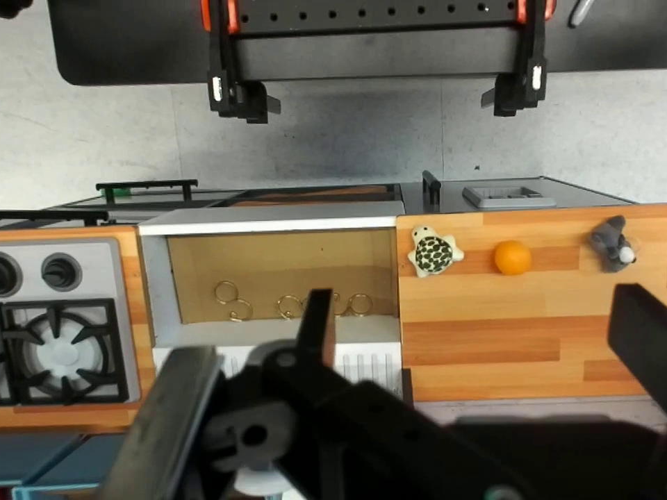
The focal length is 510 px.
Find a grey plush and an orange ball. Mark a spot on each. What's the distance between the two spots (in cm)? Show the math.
Grey plush: pixel (612, 244), depth ≈ 59.6 cm
Orange ball: pixel (513, 257), depth ≈ 61.1 cm
Gap in the image plane ≈ 11.4 cm
Depth gap = 61.1 - 59.6 = 1.5 cm
Total distance = √(gap in the image plane² + depth gap²) = √(11.4² + 1.5²) = 11.5 cm
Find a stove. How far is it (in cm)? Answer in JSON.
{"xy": [62, 353], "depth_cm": 65.8}
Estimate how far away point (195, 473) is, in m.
0.085
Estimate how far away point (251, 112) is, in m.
0.523
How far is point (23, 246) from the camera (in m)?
0.633
